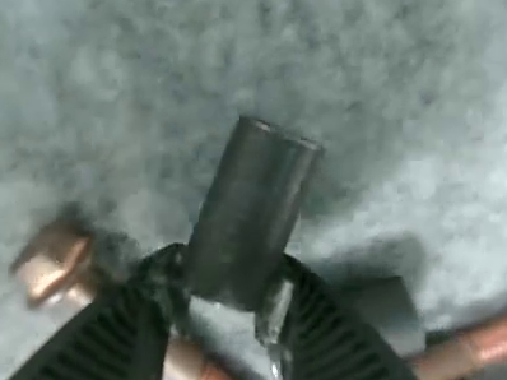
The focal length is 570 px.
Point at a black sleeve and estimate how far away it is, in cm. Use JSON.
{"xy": [250, 207], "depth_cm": 10.7}
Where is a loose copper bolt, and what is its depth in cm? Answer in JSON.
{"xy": [59, 263], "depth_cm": 11.3}
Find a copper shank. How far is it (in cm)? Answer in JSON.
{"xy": [501, 338], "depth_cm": 13.8}
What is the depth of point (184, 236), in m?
0.128
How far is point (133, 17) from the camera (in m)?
0.113
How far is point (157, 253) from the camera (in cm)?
12.2
